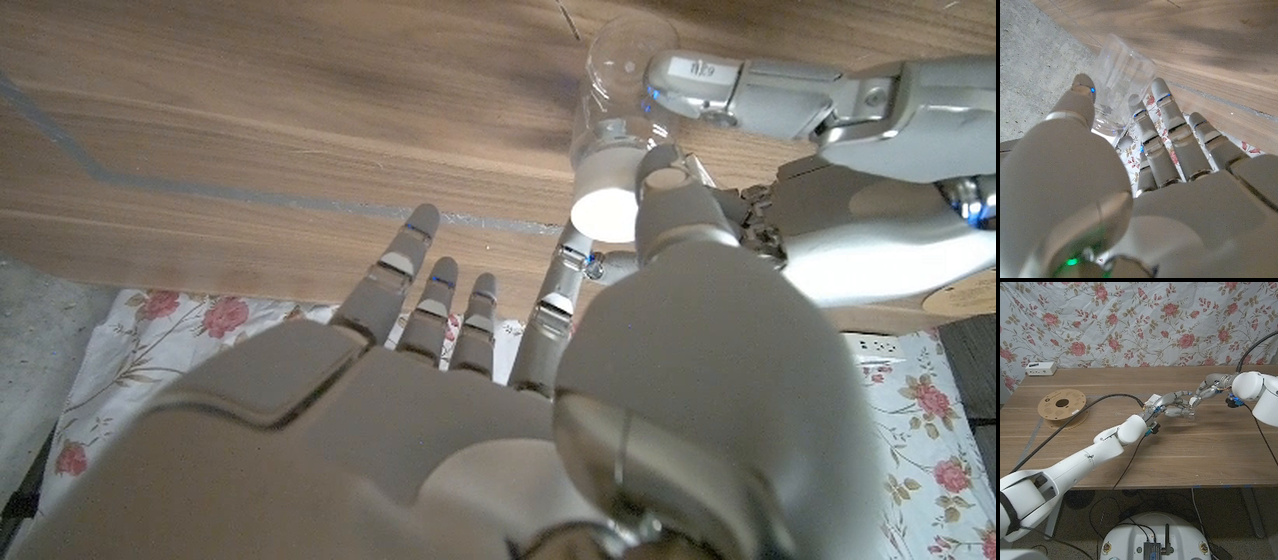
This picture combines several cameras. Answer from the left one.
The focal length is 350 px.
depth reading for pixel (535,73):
23.4 cm
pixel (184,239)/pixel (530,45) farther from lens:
Pixel (184,239)
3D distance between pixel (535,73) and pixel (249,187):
28.3 cm
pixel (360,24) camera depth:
20.8 cm
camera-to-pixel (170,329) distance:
50.3 cm
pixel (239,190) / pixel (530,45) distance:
29.8 cm
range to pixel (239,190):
33.2 cm
